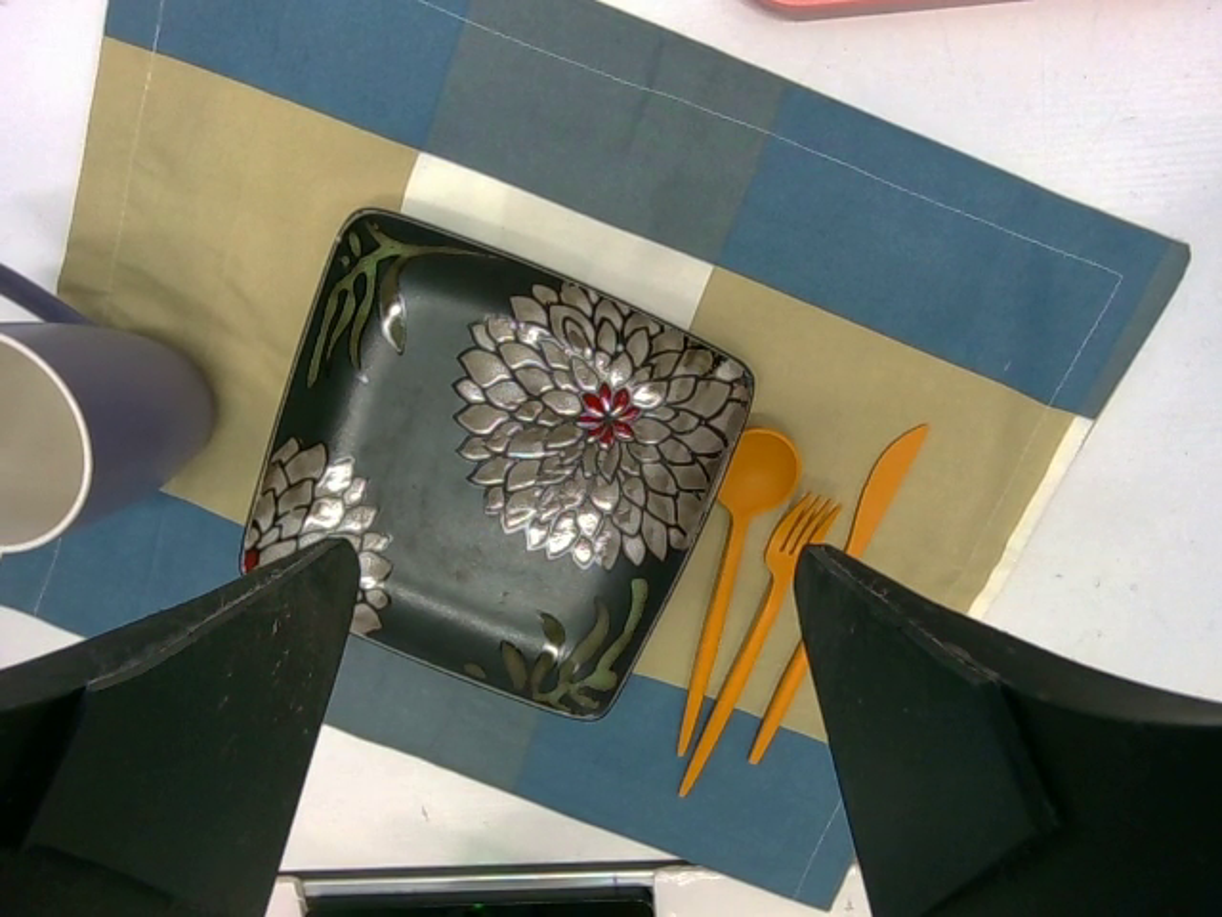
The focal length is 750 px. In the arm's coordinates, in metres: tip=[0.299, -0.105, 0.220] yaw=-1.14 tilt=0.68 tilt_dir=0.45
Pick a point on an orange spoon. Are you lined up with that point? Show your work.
Orange spoon: pixel (745, 516)
Spot straight below the gripper: (600, 423)
Error right in the image ≈ 0.068 m
Error up in the image ≈ -0.044 m
Image right, in the arm's axes = (cos(yaw), sin(yaw)) = (cos(-1.14), sin(-1.14)) = (0.418, -0.909)
Image up, in the arm's axes = (-sin(yaw), cos(yaw)) = (0.909, 0.418)
Move = error right × image right + error up × image up = 0.068 × (0.418, -0.909) + (-0.044) × (0.909, 0.418) = (-0.012, -0.080) m
Target = tip + move = (0.299, -0.105) + (-0.012, -0.080) = (0.287, -0.185) m
Length of the move = √((-0.012)² + (-0.080)²) = 0.081 m
Lined up (within 0.02 m)? 0.081 ≥ 0.02, so no
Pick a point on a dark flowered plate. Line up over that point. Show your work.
Dark flowered plate: pixel (516, 459)
Spot straight below the gripper: (600, 423)
Error right in the image ≈ -0.040 m
Error up in the image ≈ -0.017 m
Image right, in the arm's axes = (cos(yaw), sin(yaw)) = (cos(-1.14), sin(-1.14)) = (0.418, -0.909)
Image up, in the arm's axes = (-sin(yaw), cos(yaw)) = (0.909, 0.418)
Move = error right × image right + error up × image up = -0.040 × (0.418, -0.909) + (-0.017) × (0.909, 0.418) = (-0.032, 0.029) m
Target = tip + move = (0.299, -0.105) + (-0.032, 0.029) = (0.267, -0.076) m
Length of the move = √((-0.032)² + 0.029²) = 0.043 m
Already lined up (within 0.02 m)? 0.043 ≥ 0.02, so no
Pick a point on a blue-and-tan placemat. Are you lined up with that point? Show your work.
Blue-and-tan placemat: pixel (919, 230)
Spot straight below the gripper: (600, 423)
Error right in the image ≈ 0.137 m
Error up in the image ≈ 0.085 m
Image right, in the arm's axes = (cos(yaw), sin(yaw)) = (cos(-1.14), sin(-1.14)) = (0.418, -0.909)
Image up, in the arm's axes = (-sin(yaw), cos(yaw)) = (0.909, 0.418)
Move = error right × image right + error up × image up = 0.137 × (0.418, -0.909) + 0.085 × (0.909, 0.418) = (0.135, -0.089) m
Target = tip + move = (0.299, -0.105) + (0.135, -0.089) = (0.434, -0.194) m
Length of the move = √(0.135² + (-0.089)²) = 0.162 m
Lined up (within 0.02 m)? 0.162 ≥ 0.02, so no
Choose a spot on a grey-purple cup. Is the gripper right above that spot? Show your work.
Grey-purple cup: pixel (84, 428)
Spot straight below the gripper: (600, 423)
Error right in the image ≈ -0.177 m
Error up in the image ≈ 0.009 m
Image right, in the arm's axes = (cos(yaw), sin(yaw)) = (cos(-1.14), sin(-1.14)) = (0.418, -0.909)
Image up, in the arm's axes = (-sin(yaw), cos(yaw)) = (0.909, 0.418)
Move = error right × image right + error up × image up = -0.177 × (0.418, -0.909) + 0.009 × (0.909, 0.418) = (-0.066, 0.165) m
Target = tip + move = (0.299, -0.105) + (-0.066, 0.165) = (0.233, 0.060) m
Length of the move = √((-0.066)² + 0.165²) = 0.178 m
Lined up (within 0.02 m)? 0.178 ≥ 0.02, so no
